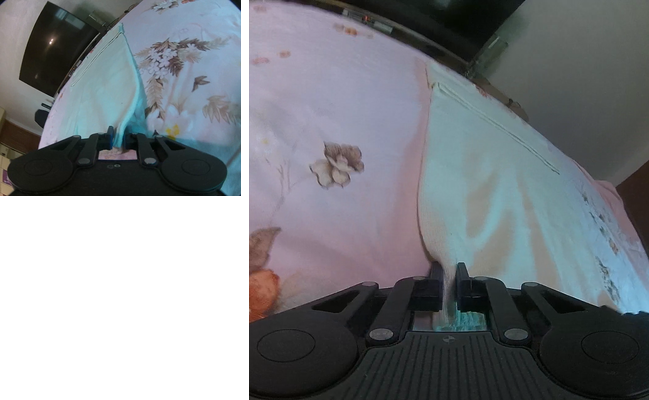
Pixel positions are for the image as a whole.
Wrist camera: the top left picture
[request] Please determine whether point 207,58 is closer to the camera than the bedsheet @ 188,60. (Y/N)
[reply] Y
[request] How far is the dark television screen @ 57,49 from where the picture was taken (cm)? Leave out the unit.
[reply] 99
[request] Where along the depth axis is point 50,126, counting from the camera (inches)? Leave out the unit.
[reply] 25
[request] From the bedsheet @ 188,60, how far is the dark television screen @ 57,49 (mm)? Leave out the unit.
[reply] 1259
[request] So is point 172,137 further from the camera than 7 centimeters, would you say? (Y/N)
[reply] Y
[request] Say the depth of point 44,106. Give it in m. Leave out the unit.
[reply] 1.74
